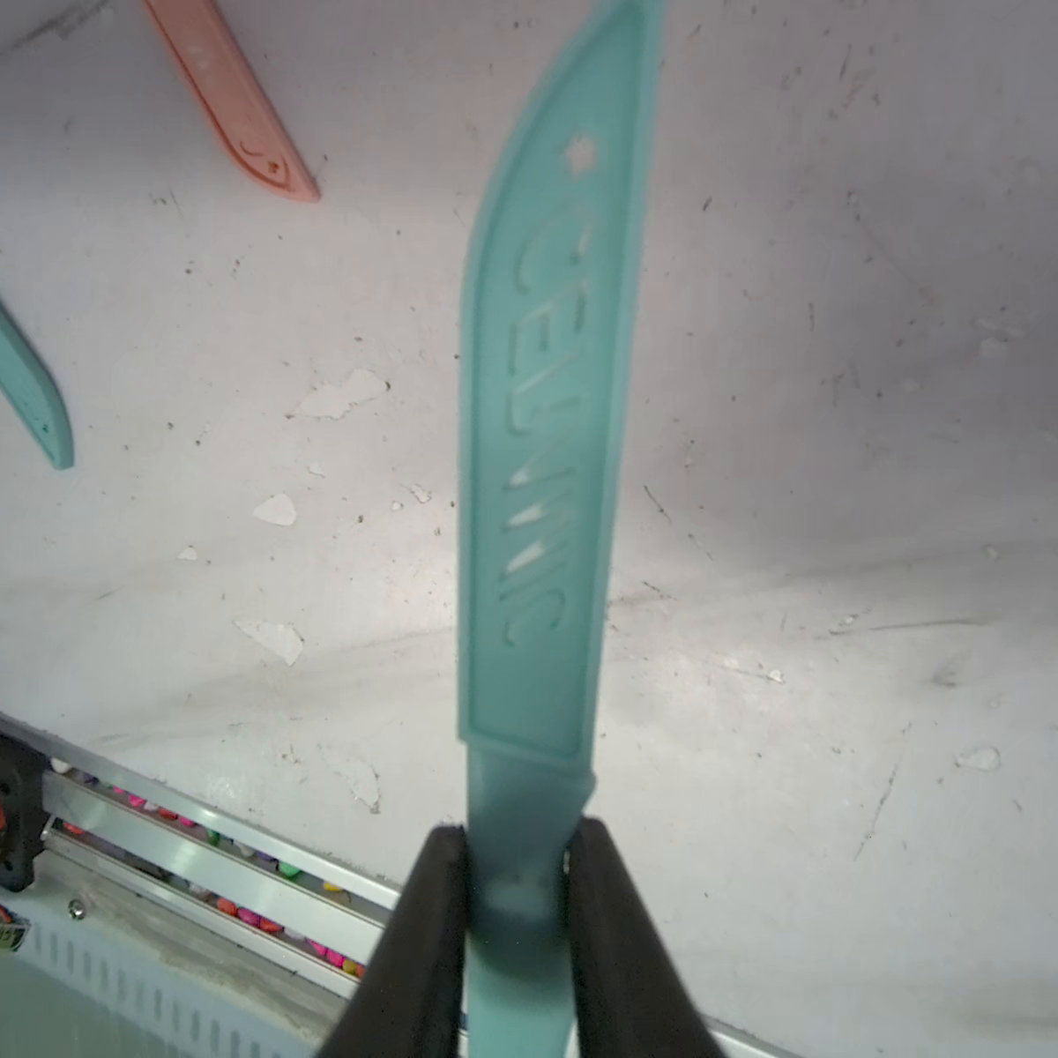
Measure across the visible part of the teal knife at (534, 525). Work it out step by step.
Real size ≈ 2.2 cm
Endpoints: (461, 519), (610, 532)
Size in pixels = √((610 − 461)² + (532 − 519)²) = 150 px
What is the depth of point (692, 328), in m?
0.163
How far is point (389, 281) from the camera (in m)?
0.186
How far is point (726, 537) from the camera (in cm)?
16.9
